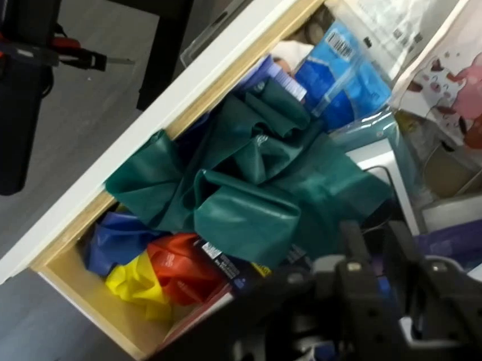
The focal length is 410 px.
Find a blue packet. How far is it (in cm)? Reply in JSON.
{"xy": [348, 91], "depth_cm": 45.6}
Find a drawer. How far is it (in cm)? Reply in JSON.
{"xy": [47, 252], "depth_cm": 49.5}
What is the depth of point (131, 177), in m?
0.453
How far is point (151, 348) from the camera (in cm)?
56.7
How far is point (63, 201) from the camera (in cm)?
45.0
